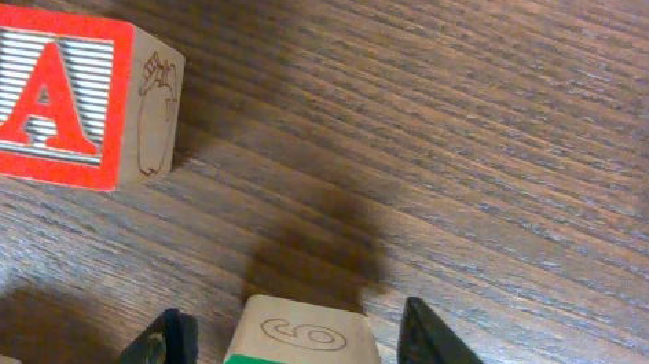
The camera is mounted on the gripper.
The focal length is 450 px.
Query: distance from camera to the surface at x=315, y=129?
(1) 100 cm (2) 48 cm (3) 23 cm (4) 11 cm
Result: (4)
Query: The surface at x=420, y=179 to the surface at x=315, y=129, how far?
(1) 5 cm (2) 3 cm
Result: (2)
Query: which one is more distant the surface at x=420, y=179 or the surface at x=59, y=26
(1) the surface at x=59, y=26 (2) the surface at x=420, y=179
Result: (2)
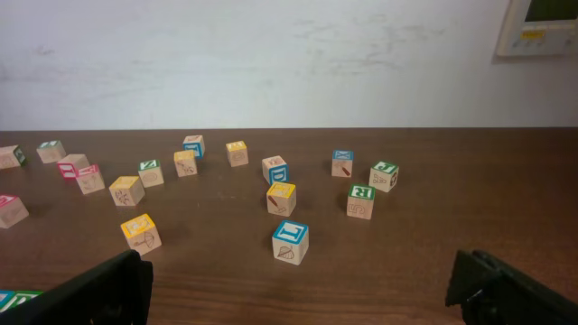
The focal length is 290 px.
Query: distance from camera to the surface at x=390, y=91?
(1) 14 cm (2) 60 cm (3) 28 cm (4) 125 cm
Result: (2)
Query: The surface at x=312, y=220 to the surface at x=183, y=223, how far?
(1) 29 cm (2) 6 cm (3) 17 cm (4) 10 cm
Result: (3)
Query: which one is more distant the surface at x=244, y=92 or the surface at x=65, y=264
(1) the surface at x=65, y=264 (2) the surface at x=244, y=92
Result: (2)
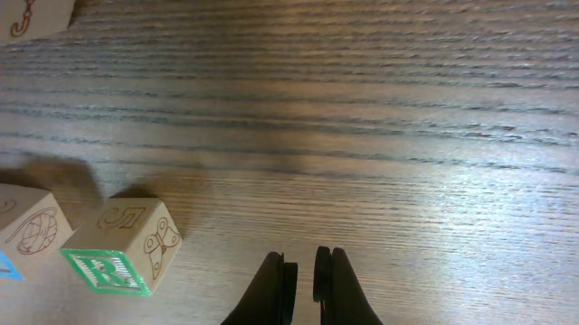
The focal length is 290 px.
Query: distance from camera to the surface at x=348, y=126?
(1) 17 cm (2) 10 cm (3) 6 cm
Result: (2)
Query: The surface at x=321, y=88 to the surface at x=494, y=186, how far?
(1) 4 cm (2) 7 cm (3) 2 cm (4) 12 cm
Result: (2)
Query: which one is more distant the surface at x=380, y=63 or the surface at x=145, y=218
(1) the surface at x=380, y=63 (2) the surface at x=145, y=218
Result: (2)
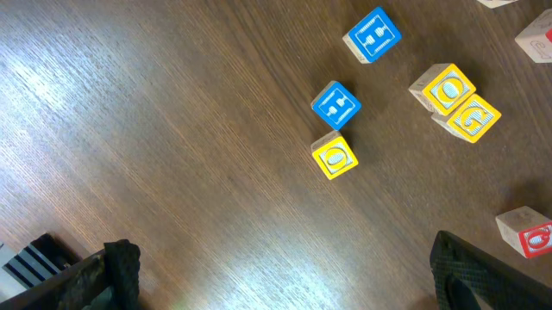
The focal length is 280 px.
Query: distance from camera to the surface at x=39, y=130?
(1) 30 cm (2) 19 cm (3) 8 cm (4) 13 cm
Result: (1)
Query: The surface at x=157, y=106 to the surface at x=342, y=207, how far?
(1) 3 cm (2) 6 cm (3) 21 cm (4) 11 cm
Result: (3)
